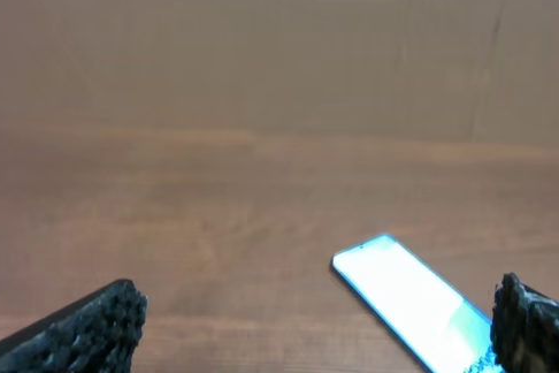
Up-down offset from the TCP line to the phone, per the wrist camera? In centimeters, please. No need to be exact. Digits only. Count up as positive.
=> -17
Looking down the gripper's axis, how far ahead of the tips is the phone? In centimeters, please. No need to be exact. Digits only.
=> 14
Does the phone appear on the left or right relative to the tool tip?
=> right
